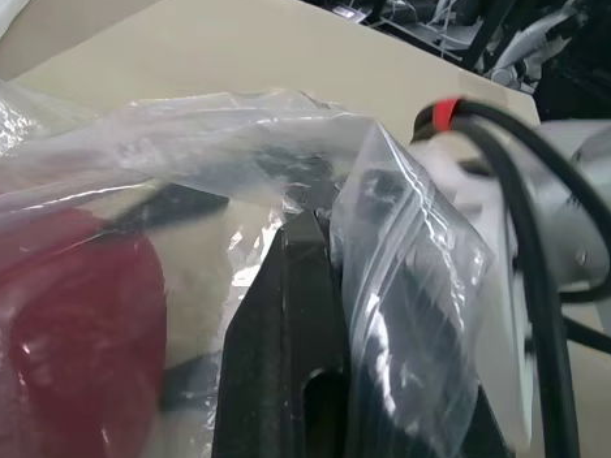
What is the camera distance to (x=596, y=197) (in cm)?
15.7

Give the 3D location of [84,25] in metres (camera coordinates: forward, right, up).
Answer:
(0.352, -0.159, 0.146)

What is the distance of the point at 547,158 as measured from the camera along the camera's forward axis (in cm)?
15.5

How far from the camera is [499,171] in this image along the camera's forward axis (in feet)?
0.44

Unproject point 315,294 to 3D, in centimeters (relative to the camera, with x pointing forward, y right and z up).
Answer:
(6.6, 0.1, -0.8)

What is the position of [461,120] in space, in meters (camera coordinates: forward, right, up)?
(0.147, 0.044, 0.031)

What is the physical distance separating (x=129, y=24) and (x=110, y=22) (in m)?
0.02

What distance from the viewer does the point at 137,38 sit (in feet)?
1.21

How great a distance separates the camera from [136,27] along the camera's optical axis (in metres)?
0.38

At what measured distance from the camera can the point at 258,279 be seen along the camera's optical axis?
7.0cm

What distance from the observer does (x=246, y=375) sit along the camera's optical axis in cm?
6.2

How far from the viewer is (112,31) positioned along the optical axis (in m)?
0.36

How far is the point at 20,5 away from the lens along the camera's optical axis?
1.073 ft

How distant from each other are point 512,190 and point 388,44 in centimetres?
47.5
